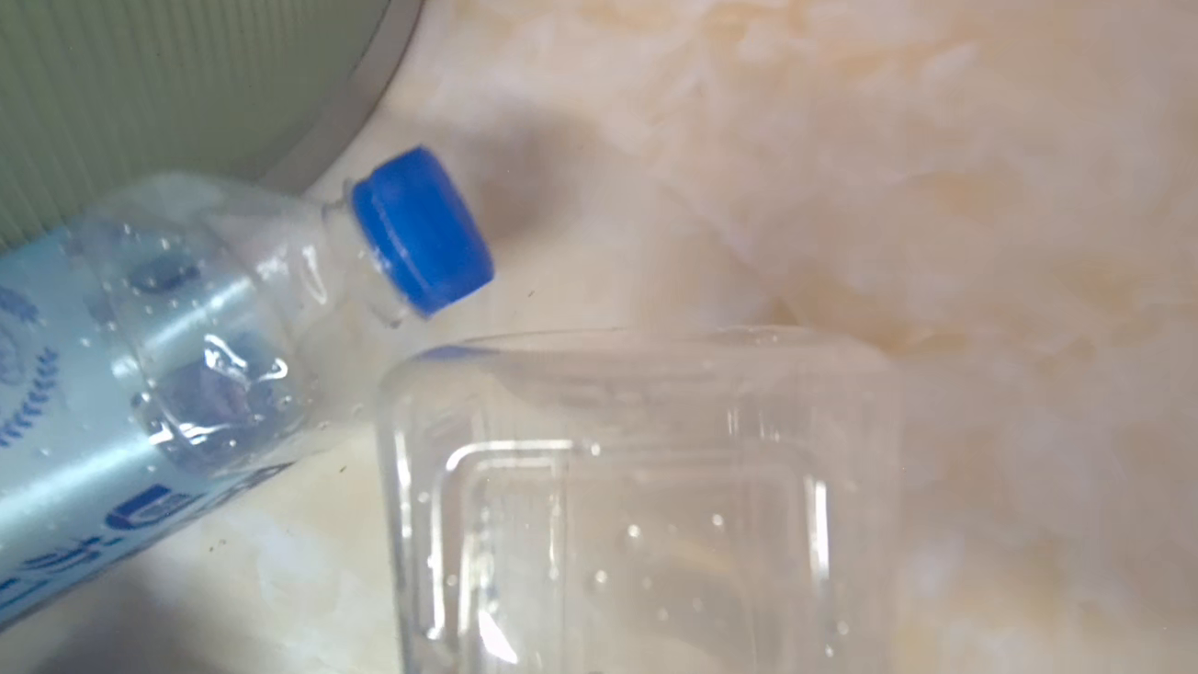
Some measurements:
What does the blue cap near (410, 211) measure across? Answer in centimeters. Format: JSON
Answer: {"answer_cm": 2.1}
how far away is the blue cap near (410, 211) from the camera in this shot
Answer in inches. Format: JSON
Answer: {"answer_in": 5.2}
